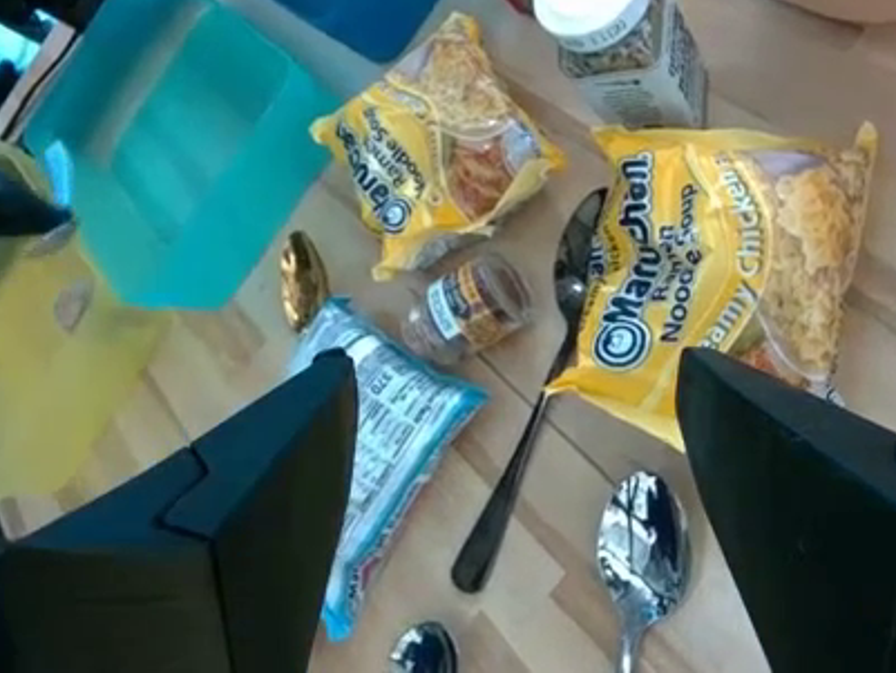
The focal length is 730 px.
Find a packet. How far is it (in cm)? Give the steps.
Pixel: (734, 206)
Edges: (593, 254), (843, 299)
Size in pixels = sqrt((843 - 593)^2 + (299 - 254)^2) = 254 px
Real size ≈ 9.9 cm
Depth = focal length * real size / size in pixels = 730 * 9.9 / 254 = 28.5 cm
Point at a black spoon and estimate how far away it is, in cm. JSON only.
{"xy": [472, 571], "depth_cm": 34.9}
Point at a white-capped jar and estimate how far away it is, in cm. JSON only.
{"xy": [606, 5], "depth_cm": 27.1}
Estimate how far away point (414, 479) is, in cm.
35.4
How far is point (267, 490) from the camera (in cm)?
6.9
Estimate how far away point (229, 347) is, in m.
0.485
